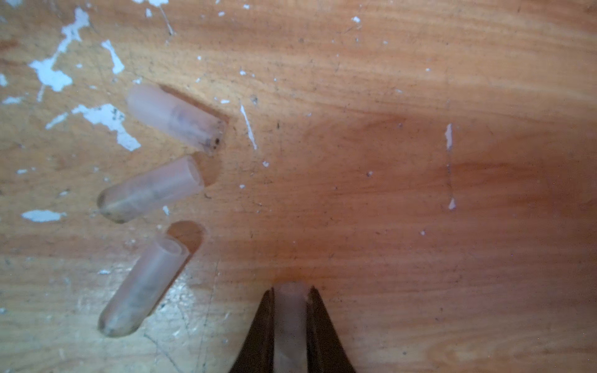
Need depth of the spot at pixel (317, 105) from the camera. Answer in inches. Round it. ~4 in
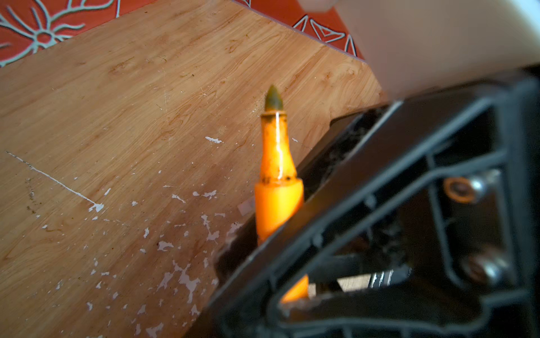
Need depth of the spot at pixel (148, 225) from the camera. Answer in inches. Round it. ~10 in
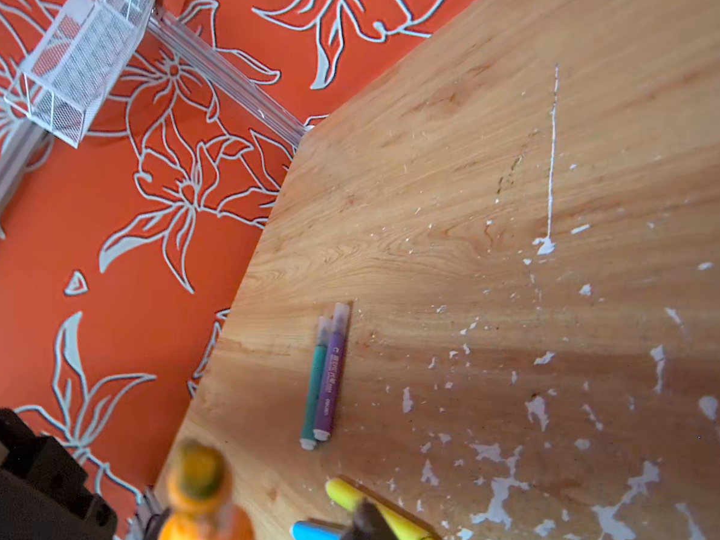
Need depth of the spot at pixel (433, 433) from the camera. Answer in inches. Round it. ~12 in
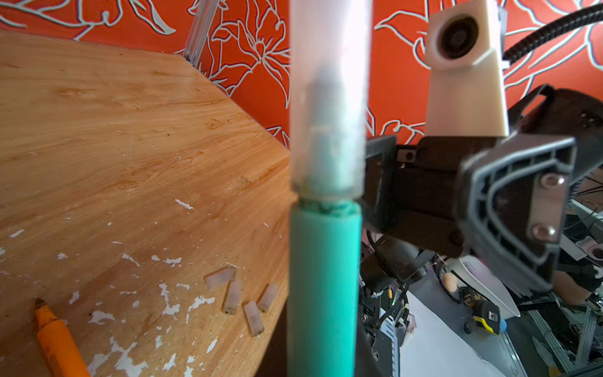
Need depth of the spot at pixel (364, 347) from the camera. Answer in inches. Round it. ~3 in
